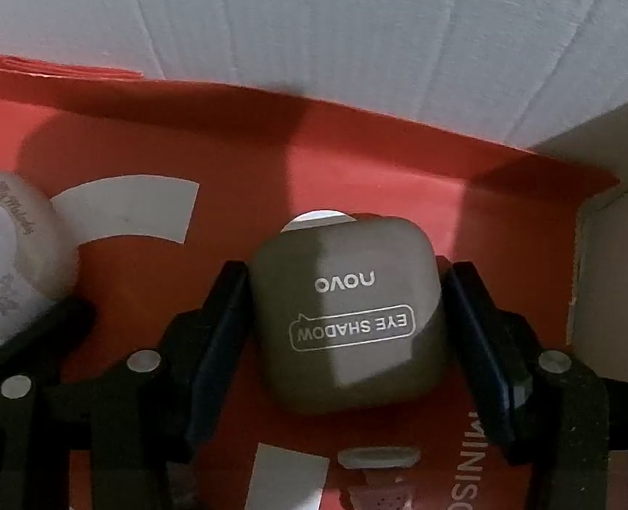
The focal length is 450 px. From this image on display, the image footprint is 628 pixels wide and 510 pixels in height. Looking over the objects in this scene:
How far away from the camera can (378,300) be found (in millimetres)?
101

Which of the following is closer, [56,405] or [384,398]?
[56,405]

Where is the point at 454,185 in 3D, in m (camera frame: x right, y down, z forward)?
(0.040, -0.019, 0.124)

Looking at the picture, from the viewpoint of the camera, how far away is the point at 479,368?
0.284ft

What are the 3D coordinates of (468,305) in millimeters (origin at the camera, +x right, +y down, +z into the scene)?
(33, 12, 96)

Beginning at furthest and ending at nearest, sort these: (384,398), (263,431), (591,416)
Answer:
(263,431)
(384,398)
(591,416)

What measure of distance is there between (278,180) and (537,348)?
0.08m

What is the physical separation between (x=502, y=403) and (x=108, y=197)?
4.49 inches

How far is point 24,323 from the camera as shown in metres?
0.10

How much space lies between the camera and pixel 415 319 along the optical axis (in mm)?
100

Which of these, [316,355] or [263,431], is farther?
[263,431]

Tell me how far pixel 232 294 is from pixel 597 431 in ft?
0.26

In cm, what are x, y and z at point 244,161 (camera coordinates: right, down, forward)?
(-2.0, -2.6, 12.5)

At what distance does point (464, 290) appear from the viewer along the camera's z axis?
10.0 centimetres

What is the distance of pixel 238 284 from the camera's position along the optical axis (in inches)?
4.20

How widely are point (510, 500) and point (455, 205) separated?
0.10 m

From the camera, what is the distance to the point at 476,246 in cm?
12.3

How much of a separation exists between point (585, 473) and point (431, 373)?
0.05 m

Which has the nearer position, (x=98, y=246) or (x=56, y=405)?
(x=56, y=405)

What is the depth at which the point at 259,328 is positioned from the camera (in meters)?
0.10

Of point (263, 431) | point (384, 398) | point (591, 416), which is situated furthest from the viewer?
point (263, 431)

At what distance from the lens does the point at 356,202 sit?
12.4 centimetres
